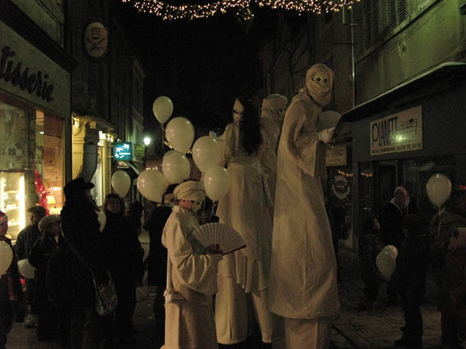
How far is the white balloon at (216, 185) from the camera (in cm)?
423.8
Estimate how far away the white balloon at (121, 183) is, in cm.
670.3
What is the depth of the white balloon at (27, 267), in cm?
609.0
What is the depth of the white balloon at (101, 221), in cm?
582.8
